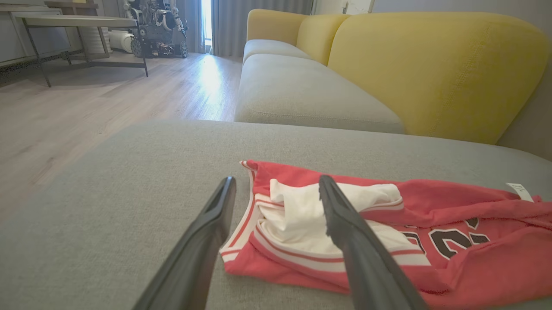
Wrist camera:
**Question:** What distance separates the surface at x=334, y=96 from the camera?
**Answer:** Approximately 74.0 centimeters.

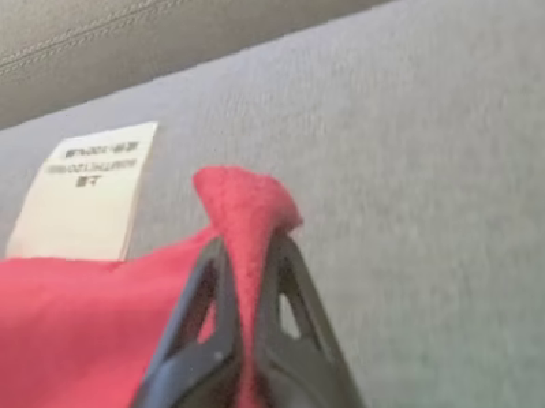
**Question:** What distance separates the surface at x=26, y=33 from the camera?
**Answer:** Approximately 49.8 centimeters.

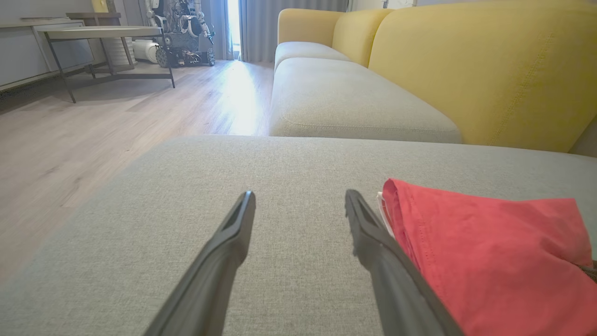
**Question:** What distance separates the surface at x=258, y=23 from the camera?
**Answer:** Approximately 323.6 centimeters.

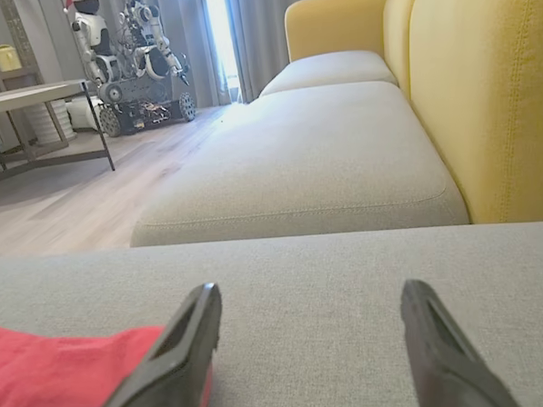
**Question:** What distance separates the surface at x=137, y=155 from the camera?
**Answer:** Approximately 277.2 centimeters.

